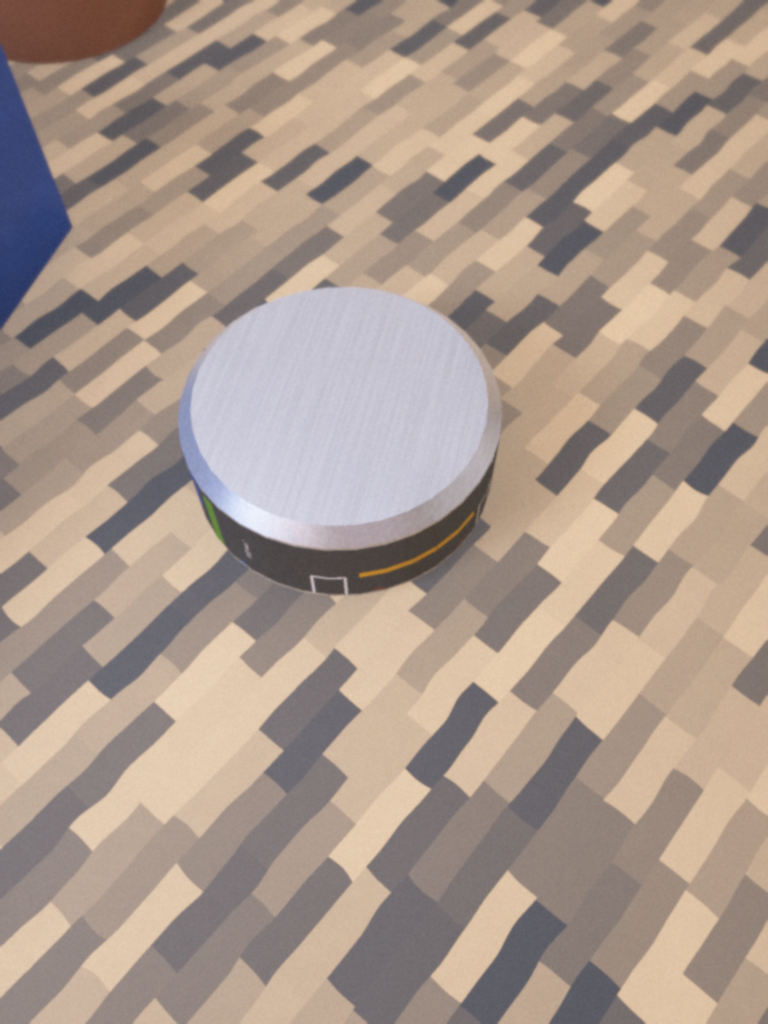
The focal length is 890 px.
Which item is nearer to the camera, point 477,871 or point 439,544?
point 477,871

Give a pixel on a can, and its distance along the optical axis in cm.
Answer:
[341,439], 22.3 cm

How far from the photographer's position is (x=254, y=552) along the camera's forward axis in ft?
0.743

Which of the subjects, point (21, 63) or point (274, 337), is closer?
point (274, 337)

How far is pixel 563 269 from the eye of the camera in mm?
300

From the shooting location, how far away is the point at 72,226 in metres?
0.311

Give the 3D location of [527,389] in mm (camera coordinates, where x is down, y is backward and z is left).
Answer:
(-38, -275, -45)

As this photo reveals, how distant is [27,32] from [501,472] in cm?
26.3

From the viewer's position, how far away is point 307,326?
0.242 meters

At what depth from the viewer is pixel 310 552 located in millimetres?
215

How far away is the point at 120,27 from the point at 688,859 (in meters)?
0.363

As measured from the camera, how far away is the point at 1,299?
0.931 feet

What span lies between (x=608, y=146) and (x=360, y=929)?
281mm

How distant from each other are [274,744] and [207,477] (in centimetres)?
6.8

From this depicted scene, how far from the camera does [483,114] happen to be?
1.121ft

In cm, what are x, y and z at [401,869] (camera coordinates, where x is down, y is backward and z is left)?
(8.3, -20.5, -0.4)

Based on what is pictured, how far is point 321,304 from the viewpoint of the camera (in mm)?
246

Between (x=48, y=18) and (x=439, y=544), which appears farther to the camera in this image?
(x=48, y=18)
